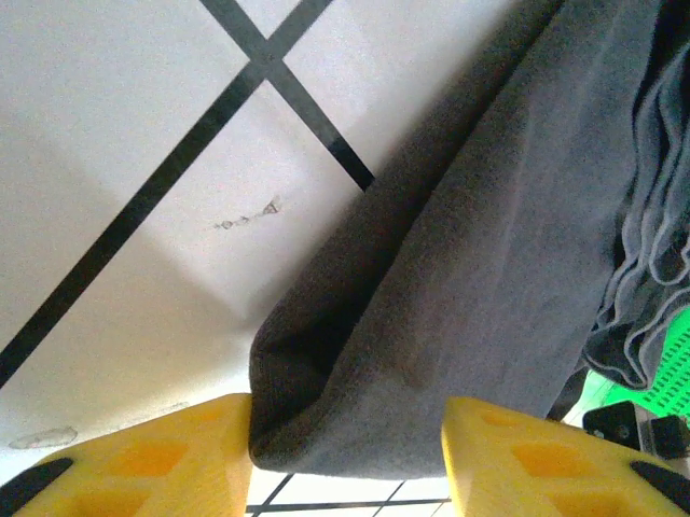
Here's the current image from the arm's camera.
How far is the cloth @ <470, 290> from the end effector fingertips? I need it in cm. Reply in plain English.
The Euclidean distance from the gripper fingertips to the cloth @ <470, 290> is 4.2 cm.
